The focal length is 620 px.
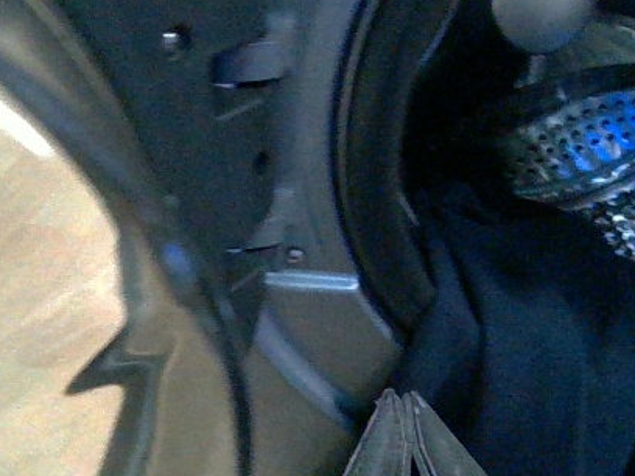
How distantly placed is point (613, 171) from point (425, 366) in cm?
52.1

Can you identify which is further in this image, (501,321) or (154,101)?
(501,321)

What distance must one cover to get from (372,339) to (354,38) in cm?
18.0

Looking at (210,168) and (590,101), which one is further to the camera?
(590,101)

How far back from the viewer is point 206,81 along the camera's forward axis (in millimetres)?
232

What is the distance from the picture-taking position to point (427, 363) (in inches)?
15.03

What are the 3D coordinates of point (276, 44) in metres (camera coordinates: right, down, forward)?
(-0.017, -0.081, 0.269)

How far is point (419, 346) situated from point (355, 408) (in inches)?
2.67

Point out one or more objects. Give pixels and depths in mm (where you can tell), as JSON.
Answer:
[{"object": "open door", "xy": [24, 307]}, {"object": "hanging clothes", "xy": [567, 385], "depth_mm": 381}]

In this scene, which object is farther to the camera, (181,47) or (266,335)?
(266,335)

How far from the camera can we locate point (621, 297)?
0.417 metres

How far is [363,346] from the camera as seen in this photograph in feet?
1.258

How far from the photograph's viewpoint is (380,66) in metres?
0.294

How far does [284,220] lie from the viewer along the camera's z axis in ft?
1.065

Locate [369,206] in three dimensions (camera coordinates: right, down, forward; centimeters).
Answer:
(2.8, -1.7, 33.6)

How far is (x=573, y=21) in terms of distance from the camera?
669 millimetres

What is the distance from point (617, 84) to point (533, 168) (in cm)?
13.0

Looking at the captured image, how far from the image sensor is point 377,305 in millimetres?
371
